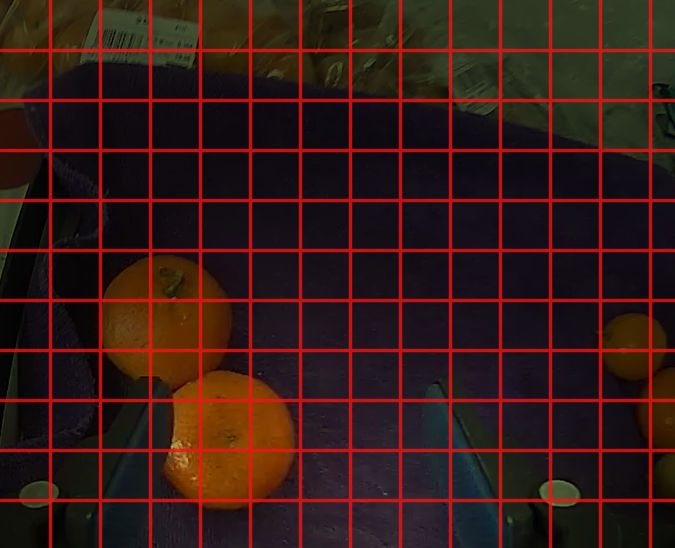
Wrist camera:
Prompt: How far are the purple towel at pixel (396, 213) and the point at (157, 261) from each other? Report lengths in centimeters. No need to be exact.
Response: 12 cm

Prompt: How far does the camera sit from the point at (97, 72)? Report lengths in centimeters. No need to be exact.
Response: 19 cm

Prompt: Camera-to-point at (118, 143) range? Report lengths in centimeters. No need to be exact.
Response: 20 cm

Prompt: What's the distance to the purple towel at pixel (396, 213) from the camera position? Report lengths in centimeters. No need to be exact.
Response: 24 cm

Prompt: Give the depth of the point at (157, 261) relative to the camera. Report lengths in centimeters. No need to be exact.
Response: 16 cm

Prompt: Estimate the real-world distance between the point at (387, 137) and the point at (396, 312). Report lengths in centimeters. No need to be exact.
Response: 8 cm

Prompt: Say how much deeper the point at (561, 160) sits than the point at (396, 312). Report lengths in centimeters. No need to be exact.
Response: 5 cm

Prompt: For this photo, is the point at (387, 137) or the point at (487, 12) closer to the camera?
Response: the point at (387, 137)

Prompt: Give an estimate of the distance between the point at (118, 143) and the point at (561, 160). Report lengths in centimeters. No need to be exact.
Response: 22 cm

